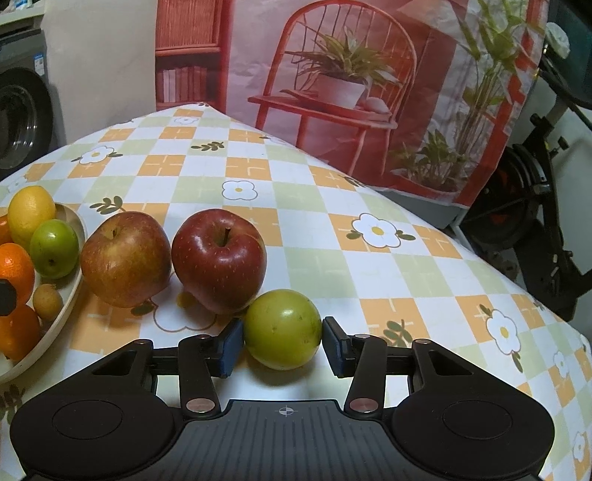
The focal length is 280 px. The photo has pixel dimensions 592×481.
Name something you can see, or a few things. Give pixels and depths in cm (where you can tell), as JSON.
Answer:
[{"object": "small green fruit", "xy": [282, 328], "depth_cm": 12.6}, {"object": "washing machine", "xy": [20, 111]}, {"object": "checked tablecloth", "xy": [314, 229], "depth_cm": 27.2}, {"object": "apples", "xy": [219, 259], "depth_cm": 15.4}]

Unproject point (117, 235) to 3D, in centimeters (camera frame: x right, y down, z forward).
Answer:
(-10.9, -0.5, 14.6)

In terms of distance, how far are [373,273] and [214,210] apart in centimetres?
14.8

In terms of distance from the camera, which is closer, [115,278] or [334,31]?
[115,278]

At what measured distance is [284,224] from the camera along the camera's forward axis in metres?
0.269

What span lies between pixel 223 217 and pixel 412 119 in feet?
2.749

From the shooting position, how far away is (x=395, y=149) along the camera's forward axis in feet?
2.822

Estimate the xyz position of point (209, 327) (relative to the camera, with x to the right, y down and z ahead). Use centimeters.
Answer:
(-5.9, 5.9, 17.6)

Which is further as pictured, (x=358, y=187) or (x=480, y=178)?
(x=480, y=178)

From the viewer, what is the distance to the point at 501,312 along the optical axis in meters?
0.238

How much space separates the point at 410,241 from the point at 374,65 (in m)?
0.629

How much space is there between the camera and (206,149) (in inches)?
14.16

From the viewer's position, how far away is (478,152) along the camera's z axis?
858 mm

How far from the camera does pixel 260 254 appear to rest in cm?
16.7

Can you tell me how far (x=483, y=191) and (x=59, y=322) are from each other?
1.384 metres

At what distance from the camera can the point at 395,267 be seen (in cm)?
25.5

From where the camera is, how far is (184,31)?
527 mm
